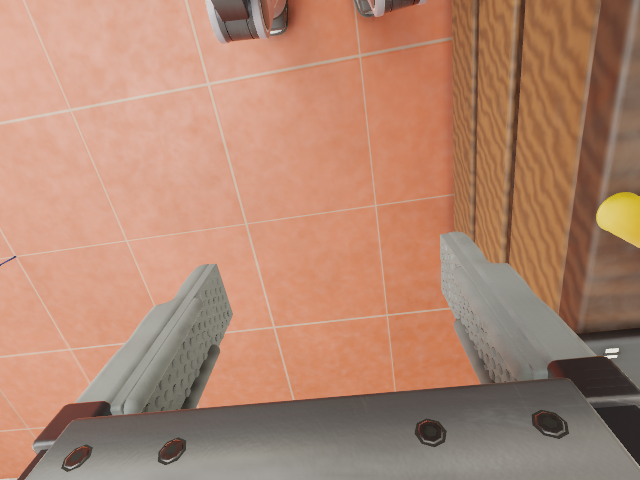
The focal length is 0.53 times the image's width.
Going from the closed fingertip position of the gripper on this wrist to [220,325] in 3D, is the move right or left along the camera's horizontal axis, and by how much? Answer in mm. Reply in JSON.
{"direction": "left", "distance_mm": 46}

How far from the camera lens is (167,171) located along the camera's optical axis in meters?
1.27

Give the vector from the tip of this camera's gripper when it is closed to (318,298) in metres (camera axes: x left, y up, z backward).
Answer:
(0.011, -0.232, -1.319)

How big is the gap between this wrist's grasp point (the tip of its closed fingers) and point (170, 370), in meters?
0.07

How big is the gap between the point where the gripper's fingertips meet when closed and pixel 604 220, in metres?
0.48

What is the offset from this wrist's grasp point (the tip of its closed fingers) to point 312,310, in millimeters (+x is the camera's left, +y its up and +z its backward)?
(37, -288, -1346)

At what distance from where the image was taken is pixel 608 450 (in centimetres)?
4.8

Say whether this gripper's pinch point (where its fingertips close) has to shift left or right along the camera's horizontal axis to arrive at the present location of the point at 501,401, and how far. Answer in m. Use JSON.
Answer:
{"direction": "right", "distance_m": 0.026}

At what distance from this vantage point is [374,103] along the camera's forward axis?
1147 mm

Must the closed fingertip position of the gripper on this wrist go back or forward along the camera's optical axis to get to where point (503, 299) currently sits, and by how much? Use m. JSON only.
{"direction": "back", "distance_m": 0.057}

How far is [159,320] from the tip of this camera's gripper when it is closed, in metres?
0.07

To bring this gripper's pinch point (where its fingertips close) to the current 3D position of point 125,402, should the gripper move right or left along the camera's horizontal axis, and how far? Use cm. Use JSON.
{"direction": "left", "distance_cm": 5.2}

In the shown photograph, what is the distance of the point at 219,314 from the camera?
14.7 centimetres

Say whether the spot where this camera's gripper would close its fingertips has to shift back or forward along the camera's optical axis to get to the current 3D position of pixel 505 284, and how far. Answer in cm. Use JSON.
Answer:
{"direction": "back", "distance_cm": 5.1}

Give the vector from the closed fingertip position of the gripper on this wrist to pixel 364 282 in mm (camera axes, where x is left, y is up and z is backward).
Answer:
(-179, -159, -1277)

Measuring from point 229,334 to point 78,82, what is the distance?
43.81 inches

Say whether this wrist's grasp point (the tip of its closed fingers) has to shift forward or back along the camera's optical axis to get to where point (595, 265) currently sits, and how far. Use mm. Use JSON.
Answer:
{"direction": "forward", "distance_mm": 348}

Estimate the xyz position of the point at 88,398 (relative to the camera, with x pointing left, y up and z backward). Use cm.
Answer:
(5.8, -4.0, -8.8)

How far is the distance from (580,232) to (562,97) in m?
0.22

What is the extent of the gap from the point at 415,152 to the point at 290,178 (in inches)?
17.72
